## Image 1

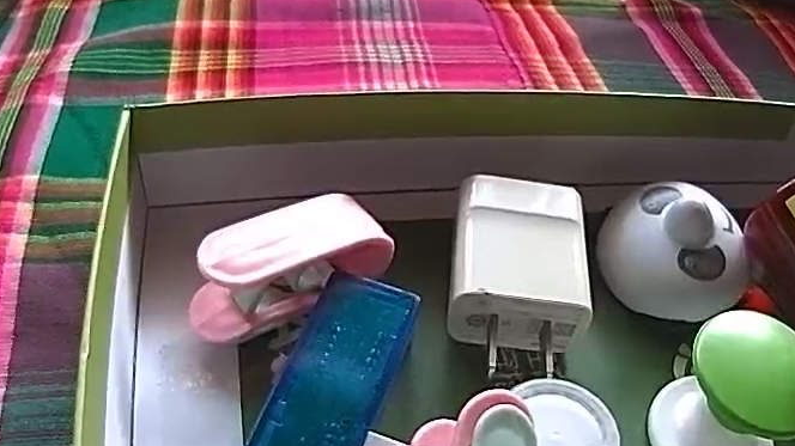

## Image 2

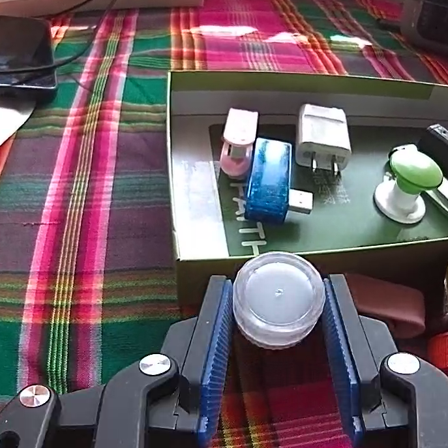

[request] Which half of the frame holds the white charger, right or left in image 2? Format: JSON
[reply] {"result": "right"}
